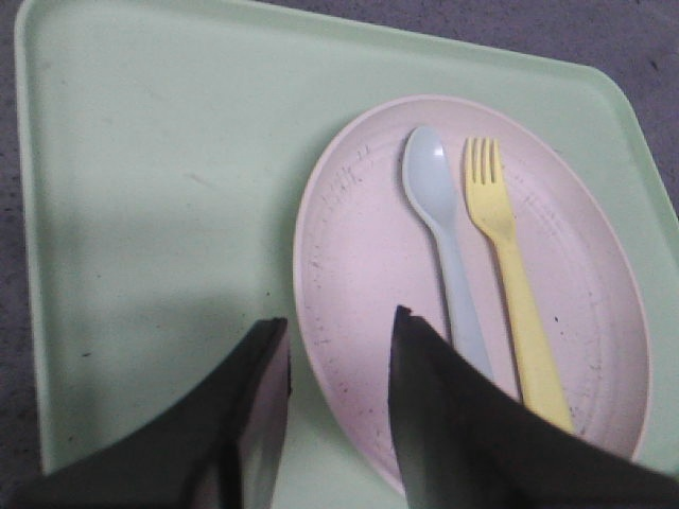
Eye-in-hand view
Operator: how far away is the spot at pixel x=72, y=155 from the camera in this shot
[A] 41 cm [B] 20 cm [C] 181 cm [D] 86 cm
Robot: B
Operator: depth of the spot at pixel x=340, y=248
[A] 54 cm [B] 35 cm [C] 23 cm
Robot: C
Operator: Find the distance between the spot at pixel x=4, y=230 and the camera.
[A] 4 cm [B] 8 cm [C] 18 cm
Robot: C
